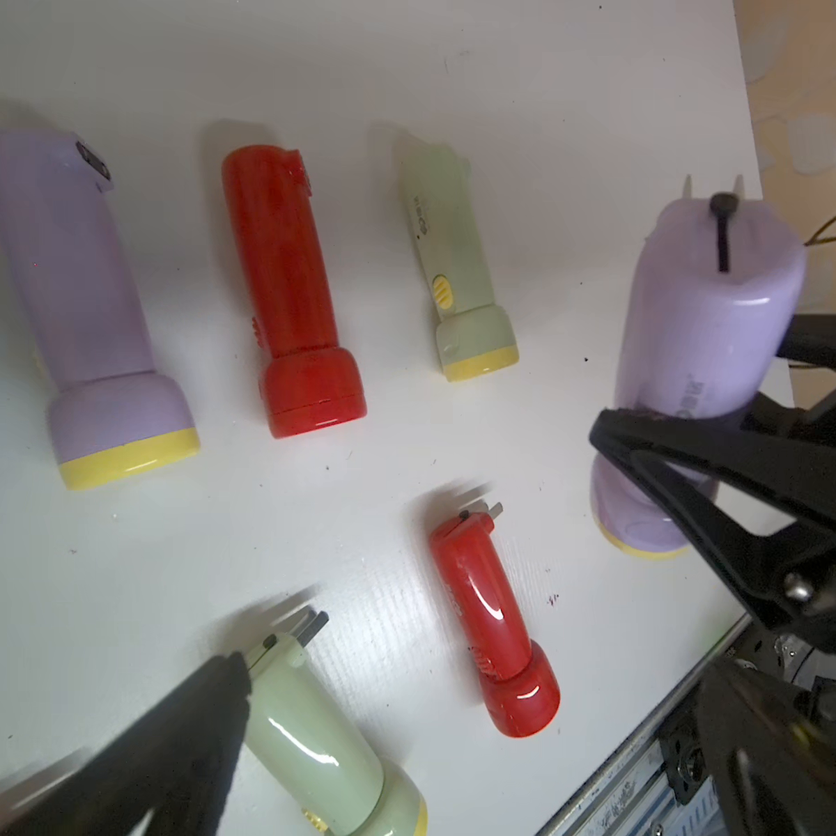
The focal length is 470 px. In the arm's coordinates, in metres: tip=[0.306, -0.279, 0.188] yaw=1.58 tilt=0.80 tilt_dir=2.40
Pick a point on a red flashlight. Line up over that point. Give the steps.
Red flashlight: at (310, 381)
Where the gripper would land: (278, 551)
Gap right in the image ≈ 0.003 m
Gap up in the image ≈ 0.076 m
Image right, in the arm's axes = (cos(yaw), sin(yaw)) = (cos(1.58), sin(1.58)) = (-0.009, 1.000)
Image up, in the arm's axes = (-sin(yaw), cos(yaw)) = (-1.000, -0.009)
Move = gap right × image right + gap up × image up = 0.003 × (-0.009, 1.000) + 0.076 × (-1.000, -0.009) = (-0.076, 0.002) m
Goal = tip + move = (0.306, -0.279) + (-0.076, 0.002) = (0.230, -0.277) m
Distance to move = √((-0.076)² + 0.002²) = 0.076 m
Lined up to begin with (within 0.02 m)? 0.076 ≥ 0.02, so no
